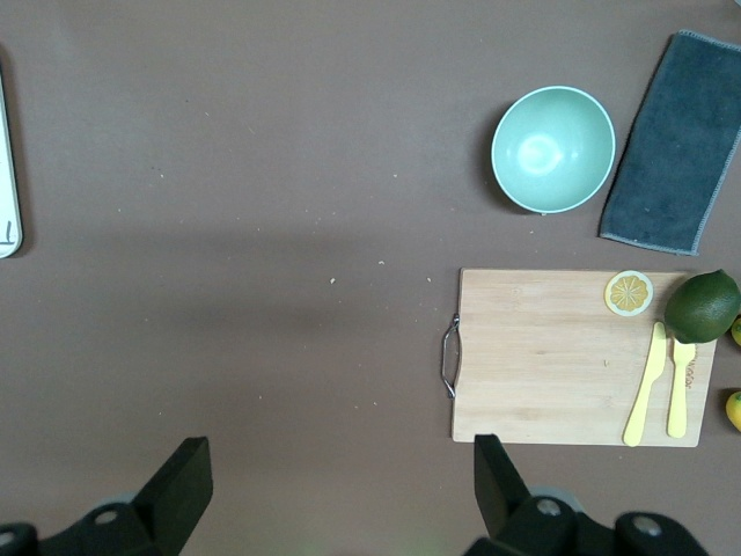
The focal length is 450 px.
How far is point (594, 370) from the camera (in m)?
0.578
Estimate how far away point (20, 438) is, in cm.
63.6
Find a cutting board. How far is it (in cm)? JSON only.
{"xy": [551, 365], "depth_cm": 57.8}
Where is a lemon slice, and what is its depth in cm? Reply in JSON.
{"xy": [629, 292], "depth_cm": 55.2}
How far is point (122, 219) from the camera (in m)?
0.567
